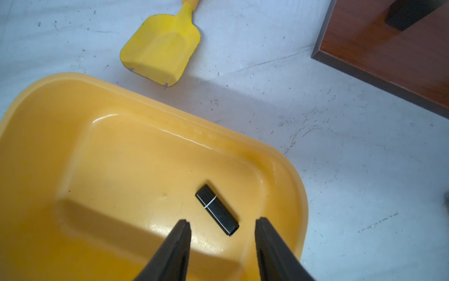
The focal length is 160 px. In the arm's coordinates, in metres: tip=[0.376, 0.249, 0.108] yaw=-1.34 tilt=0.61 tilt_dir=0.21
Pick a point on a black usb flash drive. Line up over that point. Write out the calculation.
Black usb flash drive: pixel (217, 210)
Spot straight below the gripper: (221, 197)
Gap right in the picture: about -0.005 m
Gap up in the picture: about -0.010 m
Picture right, in the arm's axes = (cos(yaw), sin(yaw)) = (cos(-1.34), sin(-1.34)) = (0.229, -0.973)
Picture up, in the arm's axes = (-sin(yaw), cos(yaw)) = (0.973, 0.229)
Move = gap right * picture right + gap up * picture up = -0.005 * (0.229, -0.973) + (-0.010) * (0.973, 0.229) = (-0.011, 0.003) m
Target = tip + move = (0.376, 0.249) + (-0.011, 0.003) = (0.365, 0.252) m
Distance to move = sqrt((-0.011)^2 + 0.003^2) = 0.011 m
Lined up already (within 0.02 m)? 0.011 < 0.02, so yes
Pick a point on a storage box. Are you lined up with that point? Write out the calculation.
Storage box: pixel (48, 136)
Spot straight below the gripper: (221, 197)
Gap right in the picture: about -0.171 m
Gap up in the picture: about 0.059 m
Picture right, in the arm's axes = (cos(yaw), sin(yaw)) = (cos(-1.34), sin(-1.34)) = (0.229, -0.973)
Picture up, in the arm's axes = (-sin(yaw), cos(yaw)) = (0.973, 0.229)
Move = gap right * picture right + gap up * picture up = -0.171 * (0.229, -0.973) + 0.059 * (0.973, 0.229) = (0.018, 0.180) m
Target = tip + move = (0.376, 0.249) + (0.018, 0.180) = (0.394, 0.429) m
Distance to move = sqrt(0.018^2 + 0.180^2) = 0.181 m
Lined up (within 0.02 m)? 0.181 >= 0.02, so no
